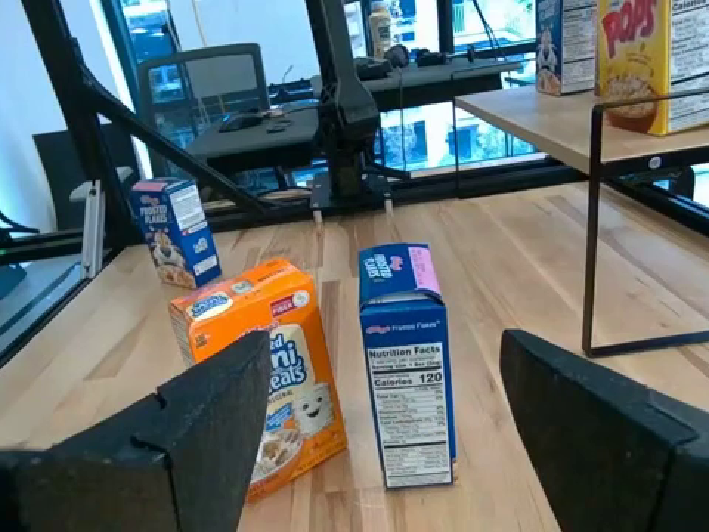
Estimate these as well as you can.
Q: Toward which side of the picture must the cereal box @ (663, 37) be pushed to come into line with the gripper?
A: left
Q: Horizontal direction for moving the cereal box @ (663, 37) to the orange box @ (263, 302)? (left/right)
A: left
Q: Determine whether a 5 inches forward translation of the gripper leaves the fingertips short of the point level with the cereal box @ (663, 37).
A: Yes
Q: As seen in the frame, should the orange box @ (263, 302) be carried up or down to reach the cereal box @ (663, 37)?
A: up
